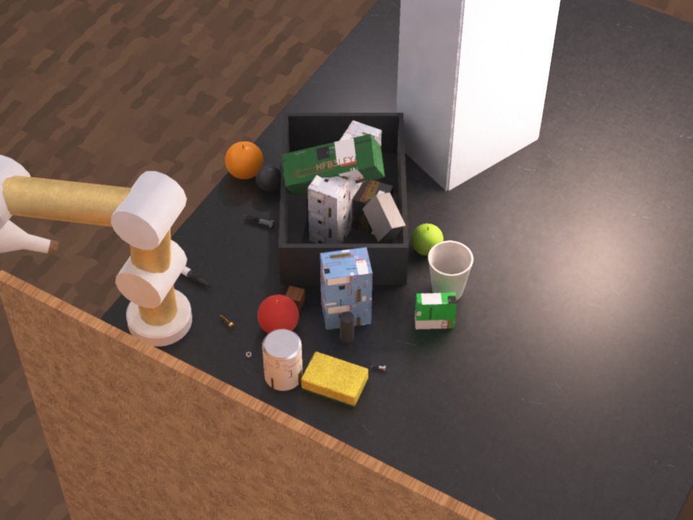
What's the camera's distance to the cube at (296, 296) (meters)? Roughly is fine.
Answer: roughly 2.8 m
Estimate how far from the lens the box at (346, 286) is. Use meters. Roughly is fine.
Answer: roughly 2.7 m
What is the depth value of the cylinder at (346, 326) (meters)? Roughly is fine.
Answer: roughly 2.7 m
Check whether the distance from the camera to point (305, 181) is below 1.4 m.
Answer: no
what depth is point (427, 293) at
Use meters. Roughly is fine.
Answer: roughly 2.7 m
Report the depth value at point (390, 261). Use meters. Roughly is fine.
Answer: roughly 2.8 m
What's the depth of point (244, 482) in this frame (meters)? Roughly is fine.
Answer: roughly 2.4 m
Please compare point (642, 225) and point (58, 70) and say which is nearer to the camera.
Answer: point (642, 225)
